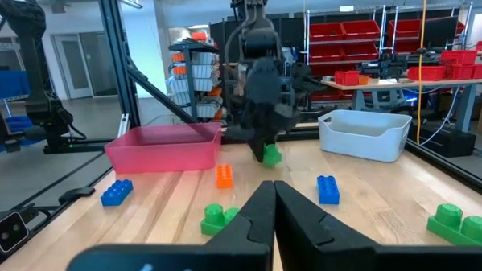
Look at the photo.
**Looking at the image, is the orange block at x=224, y=169 situated on the gripper's left or right?**
Should be left.

**How far would my fingertips travel in a straight line to get to the small blue block at x=327, y=185?**
The gap is 36.8 centimeters.

**How far does the TCP still need to travel forward to reach the level of the orange block at x=224, y=169?**
Still 38.8 centimeters.

